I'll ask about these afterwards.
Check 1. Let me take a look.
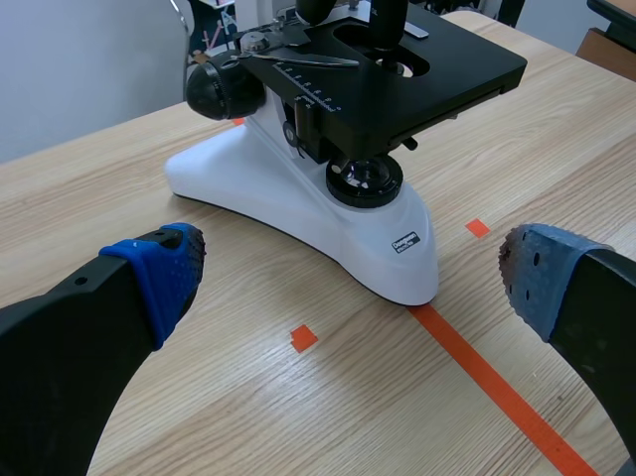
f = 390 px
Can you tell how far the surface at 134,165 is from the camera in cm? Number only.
45.7
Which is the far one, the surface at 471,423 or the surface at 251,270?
surface at 251,270
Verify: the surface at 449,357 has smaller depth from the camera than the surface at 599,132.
yes
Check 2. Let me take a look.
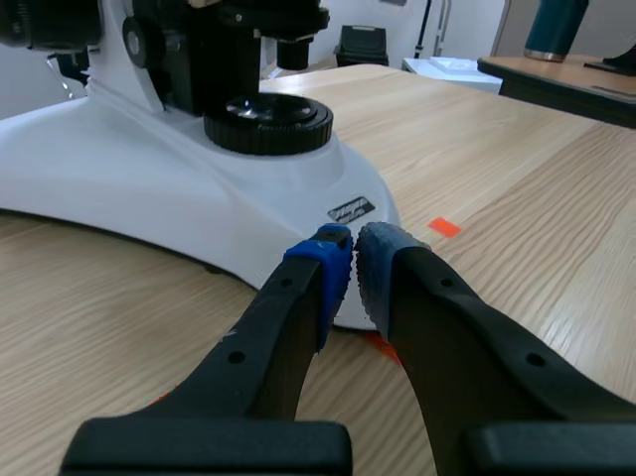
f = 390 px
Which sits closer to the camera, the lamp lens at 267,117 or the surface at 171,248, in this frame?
lamp lens at 267,117
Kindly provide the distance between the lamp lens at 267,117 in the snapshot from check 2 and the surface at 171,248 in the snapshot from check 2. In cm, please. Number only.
8.7
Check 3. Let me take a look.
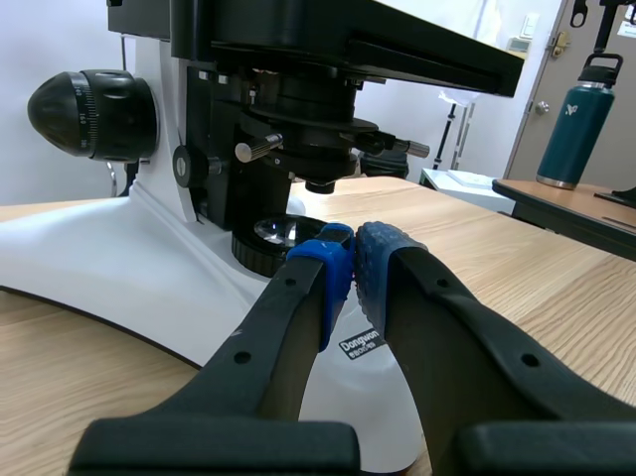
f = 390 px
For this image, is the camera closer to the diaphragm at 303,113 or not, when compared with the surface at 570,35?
yes
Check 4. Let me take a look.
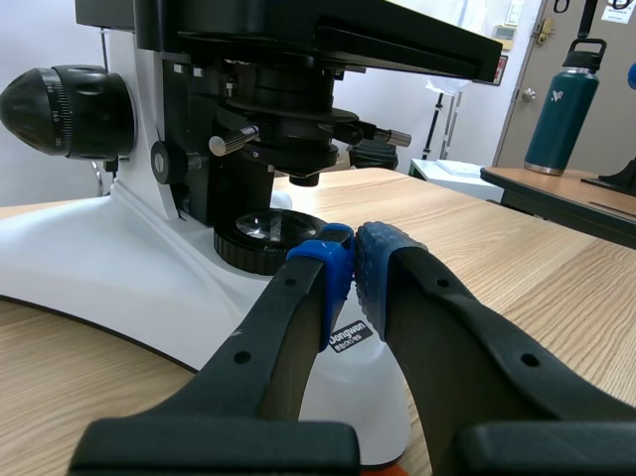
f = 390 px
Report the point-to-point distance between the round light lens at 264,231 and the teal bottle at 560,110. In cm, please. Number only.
96.4
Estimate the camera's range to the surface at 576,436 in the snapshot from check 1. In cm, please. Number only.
28.1
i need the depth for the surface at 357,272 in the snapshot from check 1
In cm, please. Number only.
33.1
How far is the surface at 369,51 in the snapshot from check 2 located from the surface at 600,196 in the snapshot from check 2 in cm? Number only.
209.6
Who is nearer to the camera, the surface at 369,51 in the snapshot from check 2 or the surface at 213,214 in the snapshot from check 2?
surface at 213,214 in the snapshot from check 2
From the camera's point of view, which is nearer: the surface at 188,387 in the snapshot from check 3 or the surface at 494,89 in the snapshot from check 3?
surface at 188,387 in the snapshot from check 3
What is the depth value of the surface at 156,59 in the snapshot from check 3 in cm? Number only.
22.2
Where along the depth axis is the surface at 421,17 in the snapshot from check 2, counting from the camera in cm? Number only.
251.6
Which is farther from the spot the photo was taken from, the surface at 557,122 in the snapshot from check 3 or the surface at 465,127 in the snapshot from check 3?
surface at 465,127 in the snapshot from check 3
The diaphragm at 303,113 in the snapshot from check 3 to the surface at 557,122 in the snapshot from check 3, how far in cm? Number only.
98.7
